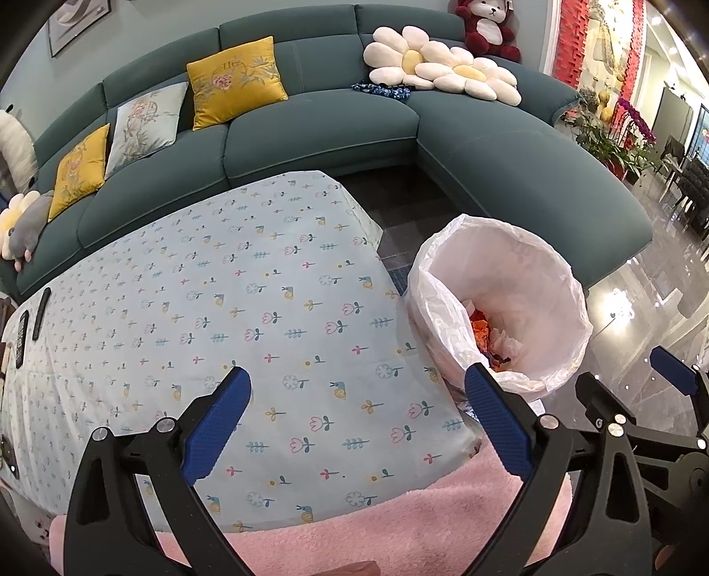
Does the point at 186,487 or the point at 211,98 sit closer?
the point at 186,487

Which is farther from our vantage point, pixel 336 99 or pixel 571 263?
pixel 336 99

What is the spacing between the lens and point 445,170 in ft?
2.446

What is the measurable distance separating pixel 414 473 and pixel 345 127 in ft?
3.023

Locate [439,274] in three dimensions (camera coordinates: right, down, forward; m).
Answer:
(0.116, -0.019, 0.365)

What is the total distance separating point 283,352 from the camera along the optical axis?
286 millimetres

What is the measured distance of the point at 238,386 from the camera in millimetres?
98

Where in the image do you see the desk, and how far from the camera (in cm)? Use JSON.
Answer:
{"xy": [199, 310], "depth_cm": 32.2}

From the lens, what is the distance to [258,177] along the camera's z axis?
797mm

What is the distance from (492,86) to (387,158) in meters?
0.700

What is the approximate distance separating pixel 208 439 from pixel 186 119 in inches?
53.85

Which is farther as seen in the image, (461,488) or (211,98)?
(211,98)

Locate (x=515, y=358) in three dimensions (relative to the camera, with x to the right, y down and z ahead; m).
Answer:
(0.267, 0.118, 0.390)

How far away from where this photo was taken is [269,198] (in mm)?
456

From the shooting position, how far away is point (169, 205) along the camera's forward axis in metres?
0.736

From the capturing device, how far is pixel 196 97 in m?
0.830

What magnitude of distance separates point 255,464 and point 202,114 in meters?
1.248

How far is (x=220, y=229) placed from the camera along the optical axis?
414mm
